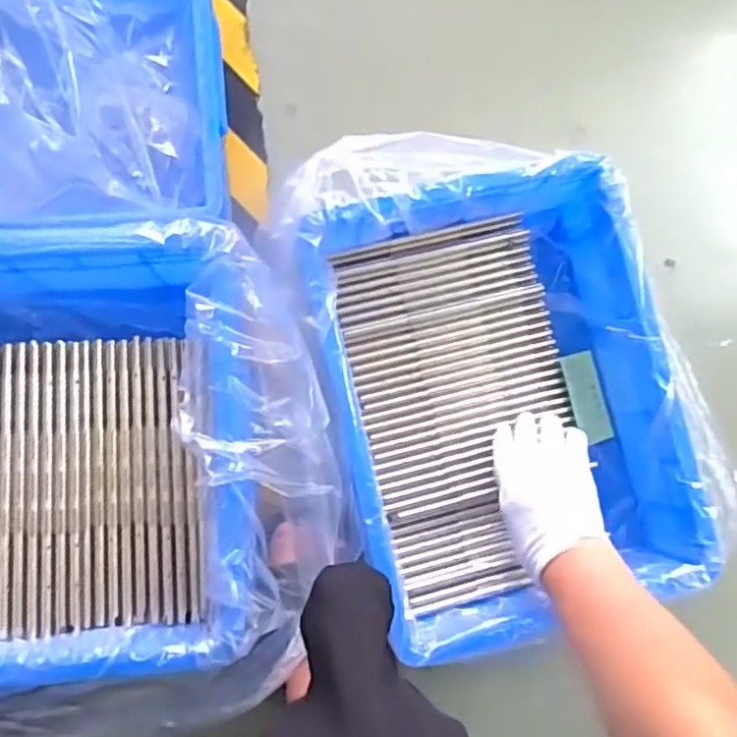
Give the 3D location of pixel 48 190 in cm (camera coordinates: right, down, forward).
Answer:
(-28.7, -16.0, 59.6)

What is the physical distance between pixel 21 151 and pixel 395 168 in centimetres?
33.3

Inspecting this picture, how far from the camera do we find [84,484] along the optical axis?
497 millimetres

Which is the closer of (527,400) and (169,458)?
(169,458)

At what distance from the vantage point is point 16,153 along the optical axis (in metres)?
0.585

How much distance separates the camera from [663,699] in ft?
1.174

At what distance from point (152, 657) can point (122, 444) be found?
6.12 inches

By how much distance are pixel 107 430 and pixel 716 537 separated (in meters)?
0.522

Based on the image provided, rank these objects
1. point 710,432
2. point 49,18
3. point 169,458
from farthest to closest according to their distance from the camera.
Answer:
point 710,432 > point 49,18 > point 169,458

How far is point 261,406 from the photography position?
0.474 meters

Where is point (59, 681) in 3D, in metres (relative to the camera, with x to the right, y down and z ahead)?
(-0.205, 0.207, 0.439)

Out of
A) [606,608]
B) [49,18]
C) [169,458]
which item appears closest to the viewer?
[606,608]

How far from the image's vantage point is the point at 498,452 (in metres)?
0.616

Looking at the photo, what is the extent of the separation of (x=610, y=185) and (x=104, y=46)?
47.9 cm

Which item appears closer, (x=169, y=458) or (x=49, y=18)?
(x=169, y=458)

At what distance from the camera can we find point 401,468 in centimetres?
64.3

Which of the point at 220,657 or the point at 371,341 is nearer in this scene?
the point at 220,657

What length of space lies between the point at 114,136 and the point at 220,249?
24.1 cm

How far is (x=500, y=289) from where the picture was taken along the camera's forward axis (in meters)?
0.682

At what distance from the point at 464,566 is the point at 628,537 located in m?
0.175

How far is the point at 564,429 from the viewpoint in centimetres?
62.4

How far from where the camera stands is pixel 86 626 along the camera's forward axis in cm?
48.5

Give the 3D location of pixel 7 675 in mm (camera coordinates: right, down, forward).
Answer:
(-238, 203, 437)
